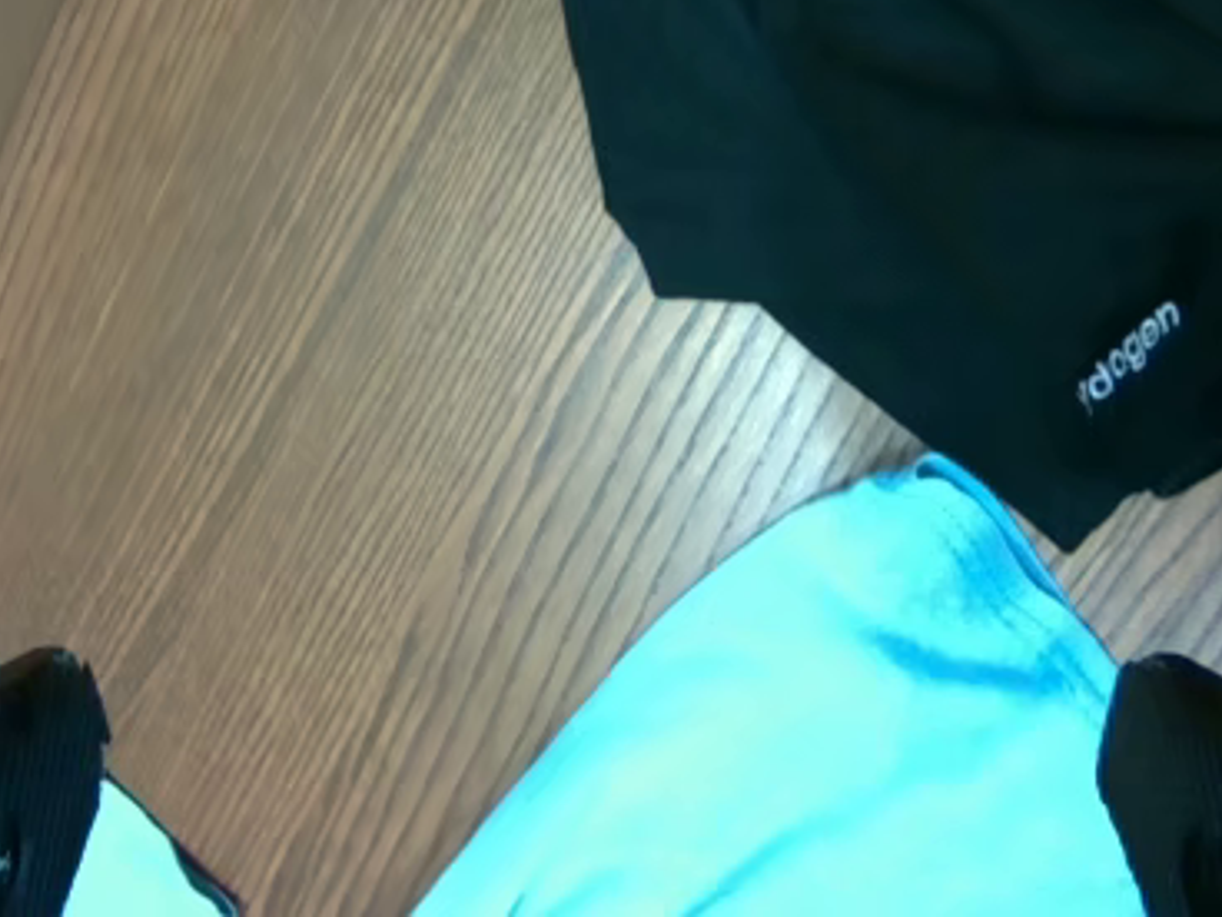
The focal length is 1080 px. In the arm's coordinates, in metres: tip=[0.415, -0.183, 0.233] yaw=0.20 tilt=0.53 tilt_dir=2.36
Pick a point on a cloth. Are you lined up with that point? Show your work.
Cloth: at (821, 755)
Where the gripper would land: (851, 439)
Offset right in the image: about -0.008 m
Offset up in the image: about -0.094 m
Image right, in the arm's axes = (cos(yaw), sin(yaw)) = (cos(0.20), sin(0.20)) = (0.980, 0.199)
Image up, in the arm's axes = (-sin(yaw), cos(yaw)) = (-0.199, 0.980)
Move = offset right * image right + offset up * image up = -0.008 * (0.980, 0.199) + (-0.094) * (-0.199, 0.980) = (0.011, -0.094) m
New position = tip + move = (0.415, -0.183) + (0.011, -0.094) = (0.426, -0.277) m
Length of the move = sqrt(0.011^2 + (-0.094)^2) = 0.095 m
Lined up (within 0.02 m)? 0.095 >= 0.02, so no
